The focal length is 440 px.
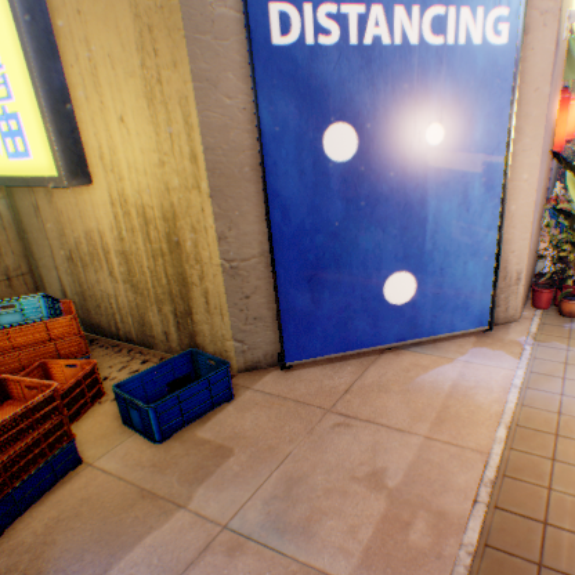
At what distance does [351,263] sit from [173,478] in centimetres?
267

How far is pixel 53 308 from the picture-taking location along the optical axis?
498cm

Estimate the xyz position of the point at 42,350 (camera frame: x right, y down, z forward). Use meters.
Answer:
(-2.61, 0.71, 5.10)

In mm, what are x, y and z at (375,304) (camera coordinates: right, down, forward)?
(1017, 210, 4921)

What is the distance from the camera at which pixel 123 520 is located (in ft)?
10.6

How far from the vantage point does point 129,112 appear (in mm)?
4728

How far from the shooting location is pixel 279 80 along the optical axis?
4082 millimetres

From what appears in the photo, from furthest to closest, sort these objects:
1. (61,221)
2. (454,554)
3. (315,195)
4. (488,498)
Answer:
(61,221), (315,195), (488,498), (454,554)

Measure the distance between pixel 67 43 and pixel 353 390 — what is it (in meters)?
4.50

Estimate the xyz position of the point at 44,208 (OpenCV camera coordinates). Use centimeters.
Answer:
(-301, -97, 612)

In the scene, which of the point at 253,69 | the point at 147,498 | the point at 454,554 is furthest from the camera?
the point at 253,69

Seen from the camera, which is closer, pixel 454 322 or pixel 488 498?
pixel 488 498

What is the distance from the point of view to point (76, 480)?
370 cm

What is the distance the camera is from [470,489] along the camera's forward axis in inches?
120

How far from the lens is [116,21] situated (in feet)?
14.6

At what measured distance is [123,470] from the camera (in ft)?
12.3

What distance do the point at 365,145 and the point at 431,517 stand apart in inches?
132

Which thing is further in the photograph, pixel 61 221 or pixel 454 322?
pixel 61 221

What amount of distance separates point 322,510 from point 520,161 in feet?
14.3

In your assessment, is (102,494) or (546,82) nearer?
(102,494)

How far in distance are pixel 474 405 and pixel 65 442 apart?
361 cm

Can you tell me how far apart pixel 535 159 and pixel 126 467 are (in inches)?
210

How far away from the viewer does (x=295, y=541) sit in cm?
285
